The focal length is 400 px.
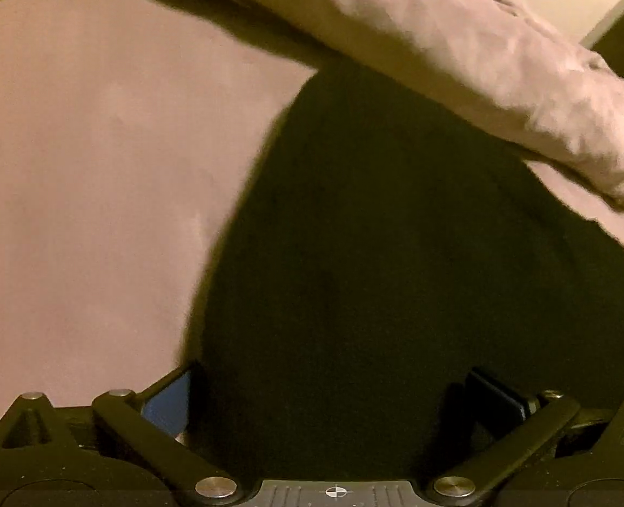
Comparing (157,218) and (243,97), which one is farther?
(243,97)

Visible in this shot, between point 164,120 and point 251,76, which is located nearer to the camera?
point 164,120

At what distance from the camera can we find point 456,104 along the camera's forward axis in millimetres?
341

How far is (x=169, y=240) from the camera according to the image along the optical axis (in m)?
0.171

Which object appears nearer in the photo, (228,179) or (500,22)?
(228,179)

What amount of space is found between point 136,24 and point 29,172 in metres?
0.164

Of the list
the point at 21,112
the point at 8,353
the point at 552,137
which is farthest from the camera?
the point at 552,137

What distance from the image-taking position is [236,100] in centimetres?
24.3

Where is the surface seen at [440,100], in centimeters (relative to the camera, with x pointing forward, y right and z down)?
(33.9, 11.6, -14.2)

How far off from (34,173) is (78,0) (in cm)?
19.9

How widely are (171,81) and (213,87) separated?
0.028m

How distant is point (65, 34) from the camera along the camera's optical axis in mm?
215

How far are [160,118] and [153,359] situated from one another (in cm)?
13.7

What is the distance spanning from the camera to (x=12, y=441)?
6.5 centimetres

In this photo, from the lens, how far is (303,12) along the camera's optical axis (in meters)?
0.283

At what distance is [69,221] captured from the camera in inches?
6.06

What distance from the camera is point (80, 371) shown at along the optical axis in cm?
12.5

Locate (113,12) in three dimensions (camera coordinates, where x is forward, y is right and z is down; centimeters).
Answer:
(24.9, -15.9, -19.1)

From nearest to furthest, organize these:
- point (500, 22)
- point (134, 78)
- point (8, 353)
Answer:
point (8, 353) < point (134, 78) < point (500, 22)

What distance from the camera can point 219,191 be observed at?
0.647 feet

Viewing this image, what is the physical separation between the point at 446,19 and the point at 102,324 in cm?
34.2

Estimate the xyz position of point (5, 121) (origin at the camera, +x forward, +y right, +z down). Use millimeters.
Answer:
(162, -166, -73)

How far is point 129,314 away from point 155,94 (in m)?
0.141
